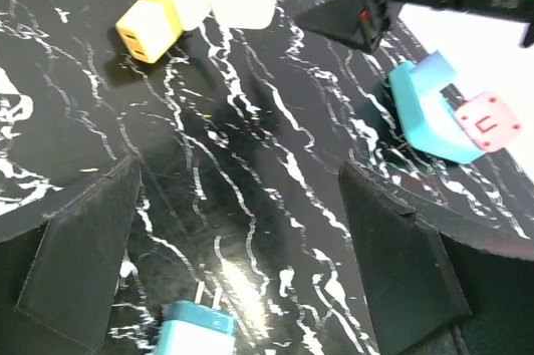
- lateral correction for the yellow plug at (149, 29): Left.
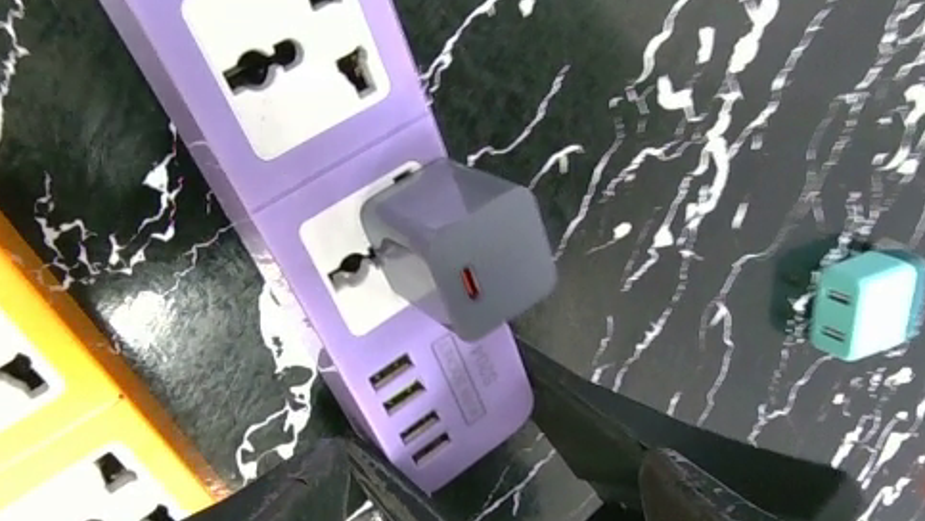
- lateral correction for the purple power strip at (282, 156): Left.
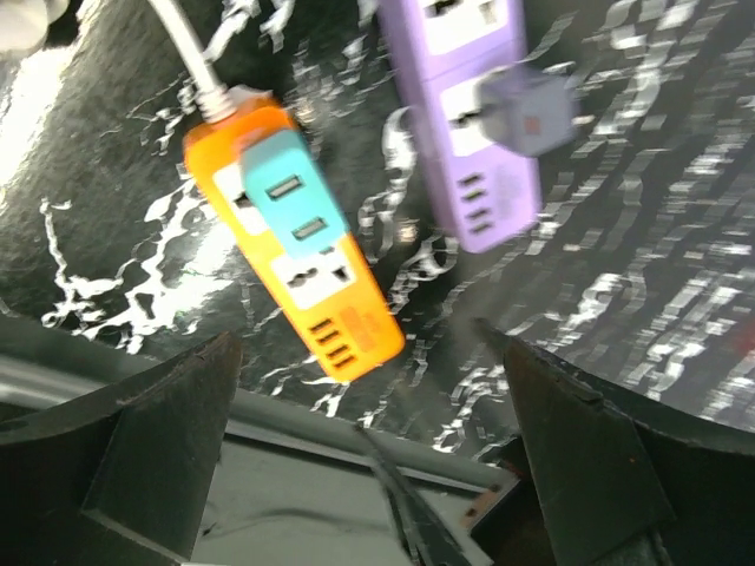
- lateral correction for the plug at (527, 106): Right.
